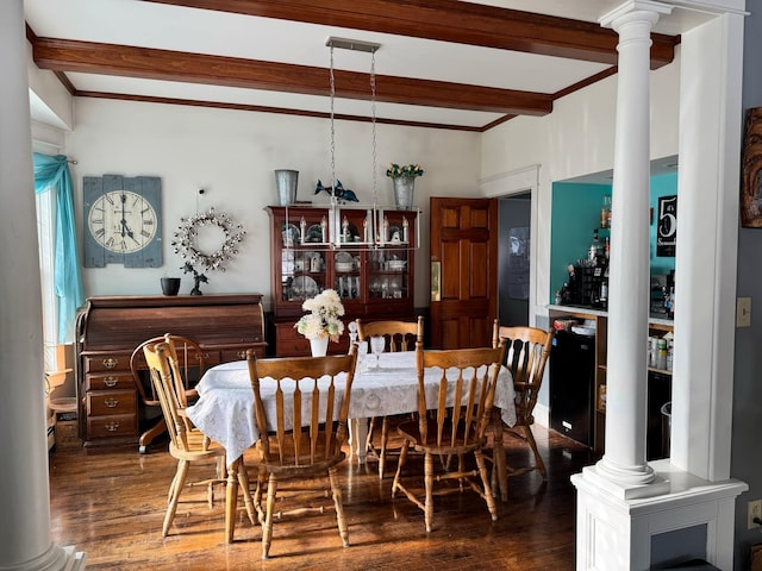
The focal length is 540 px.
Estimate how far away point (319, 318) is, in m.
3.225
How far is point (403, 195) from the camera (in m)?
5.043
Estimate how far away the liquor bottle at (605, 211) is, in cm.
459.0
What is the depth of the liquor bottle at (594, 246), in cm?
444.5
